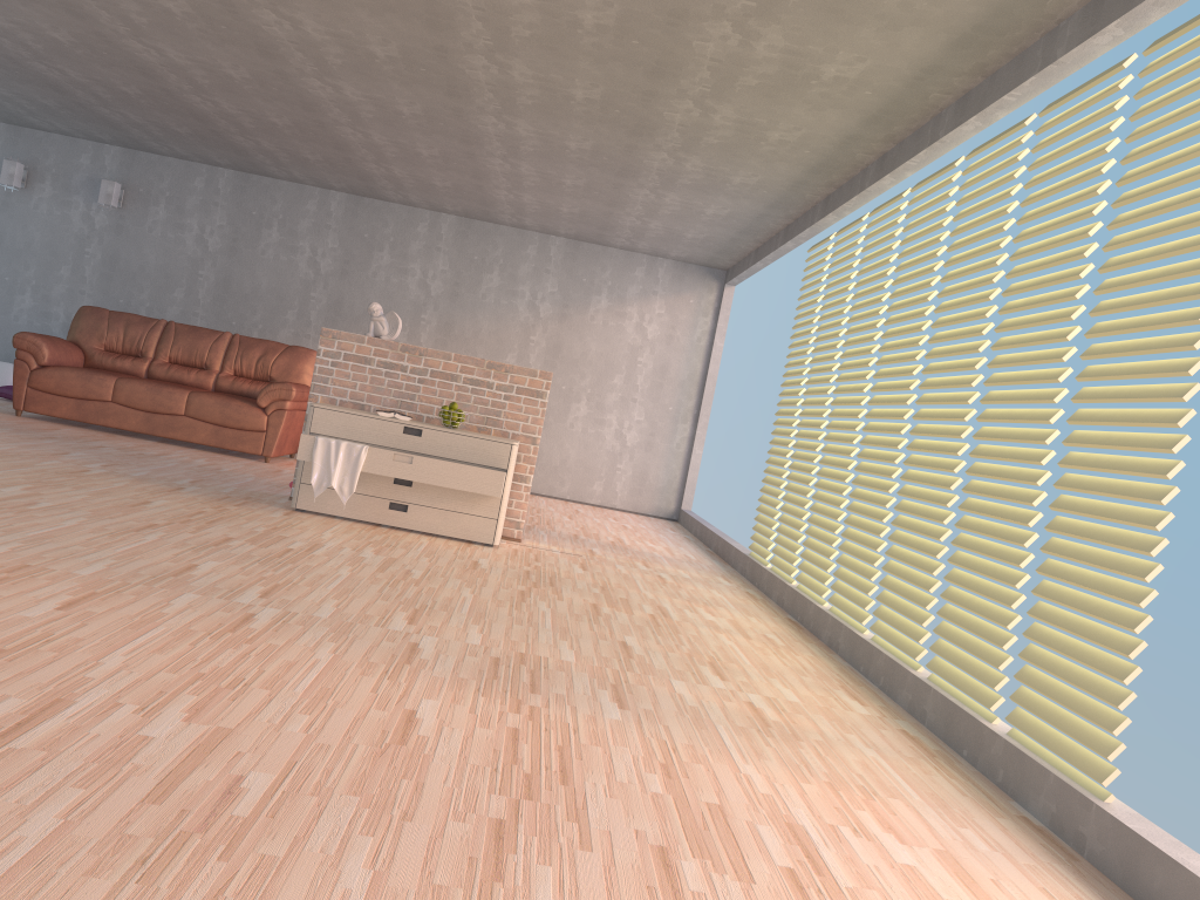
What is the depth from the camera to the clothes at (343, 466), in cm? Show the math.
Opposite edges: (358, 442), (344, 506)
Physical size across the view: about 35.1 cm
Apparent size = sqrt((358 - 344)^2 + (506 - 442)^2) = 66 px
Focal length: about 1040 px
Depth = focal length * physical size / apparent size = 1040 * 35.1 / 66 = 553.1 cm
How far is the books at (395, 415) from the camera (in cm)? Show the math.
Opposite edges: (375, 412), (411, 419)
Physical size across the view: about 21.2 cm
Apparent size = sqrt((411 - 375)^2 + (419 - 412)^2) = 37 px
Depth = focal length * physical size / apparent size = 1040 * 21.2 / 37 = 595.9 cm
